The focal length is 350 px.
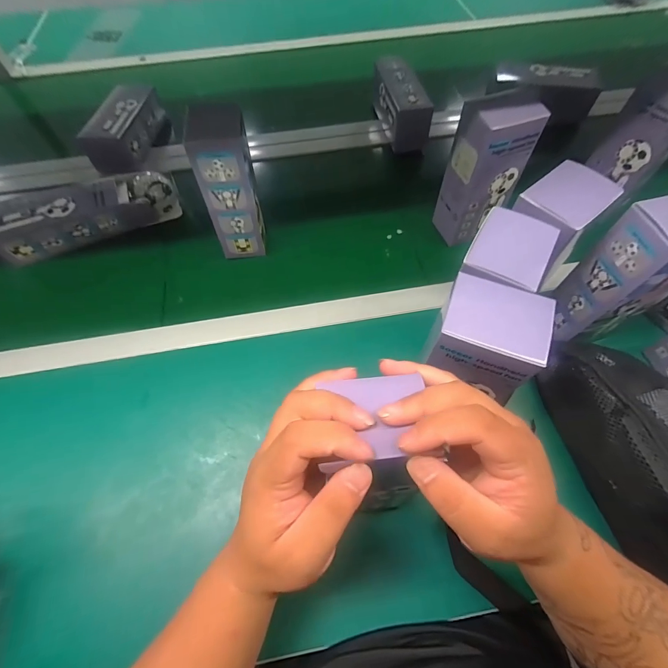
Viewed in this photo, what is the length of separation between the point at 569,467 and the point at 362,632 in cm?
28.7

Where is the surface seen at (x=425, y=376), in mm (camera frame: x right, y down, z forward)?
(68, 32, 254)

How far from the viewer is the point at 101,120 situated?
0.642 meters

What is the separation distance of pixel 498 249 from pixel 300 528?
10.58 inches

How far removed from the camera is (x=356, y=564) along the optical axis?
34.7 centimetres

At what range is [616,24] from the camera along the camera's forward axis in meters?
1.064

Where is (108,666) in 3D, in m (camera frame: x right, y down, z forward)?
(-0.214, 0.316, 0.330)

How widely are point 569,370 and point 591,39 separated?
1313mm

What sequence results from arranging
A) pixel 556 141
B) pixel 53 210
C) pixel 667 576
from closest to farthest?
pixel 667 576 < pixel 53 210 < pixel 556 141

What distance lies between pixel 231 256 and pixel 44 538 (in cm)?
42.0

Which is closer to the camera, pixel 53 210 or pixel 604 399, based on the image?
pixel 604 399

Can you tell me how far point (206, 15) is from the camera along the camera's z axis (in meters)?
1.213

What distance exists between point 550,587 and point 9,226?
2.566 feet

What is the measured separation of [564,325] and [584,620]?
1.049ft

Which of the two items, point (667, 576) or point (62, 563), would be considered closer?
point (667, 576)

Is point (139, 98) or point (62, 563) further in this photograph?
point (139, 98)

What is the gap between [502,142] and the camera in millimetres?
417

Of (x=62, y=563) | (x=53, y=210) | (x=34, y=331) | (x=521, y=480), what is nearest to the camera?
(x=521, y=480)

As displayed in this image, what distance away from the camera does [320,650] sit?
12.68 inches

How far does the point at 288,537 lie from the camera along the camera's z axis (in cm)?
20.7

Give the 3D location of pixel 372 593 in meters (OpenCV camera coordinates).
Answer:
(0.038, 0.256, 0.340)

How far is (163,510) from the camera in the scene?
390 mm

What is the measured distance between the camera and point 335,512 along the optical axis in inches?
8.15
